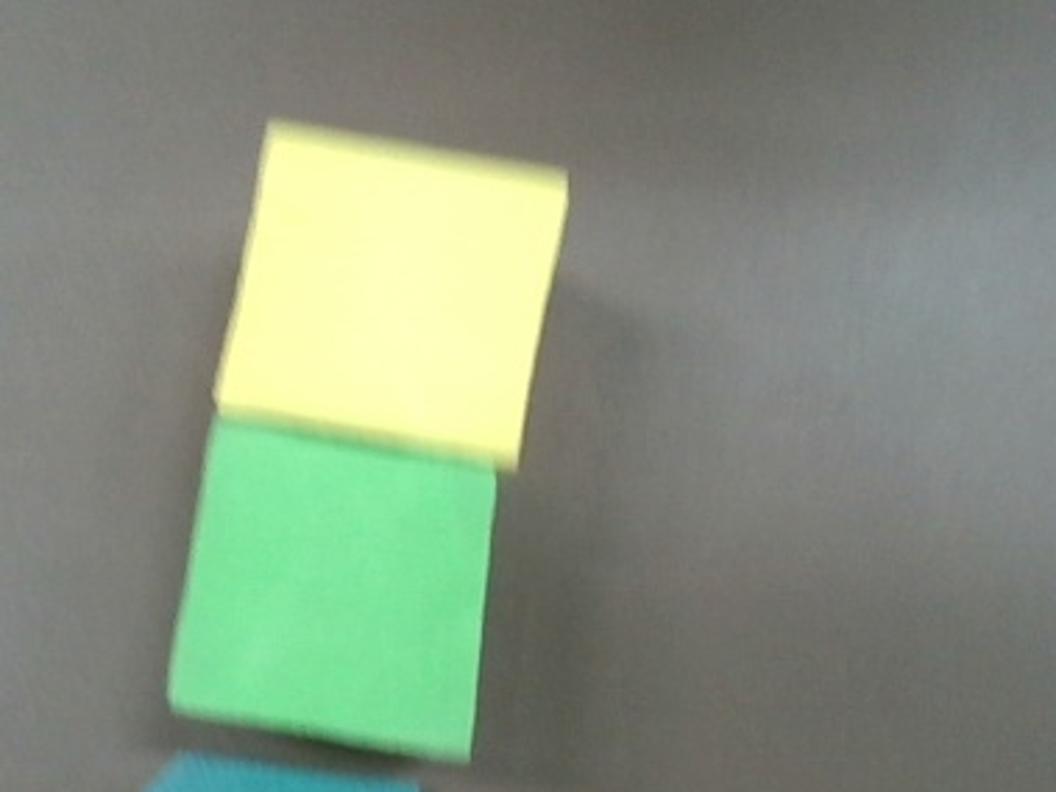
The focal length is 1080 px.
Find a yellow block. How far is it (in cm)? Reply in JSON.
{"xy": [399, 257], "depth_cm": 21.7}
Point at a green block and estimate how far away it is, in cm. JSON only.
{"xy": [332, 603], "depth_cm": 21.1}
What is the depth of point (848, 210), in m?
0.278
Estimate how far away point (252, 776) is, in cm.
25.1
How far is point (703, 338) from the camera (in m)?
0.276
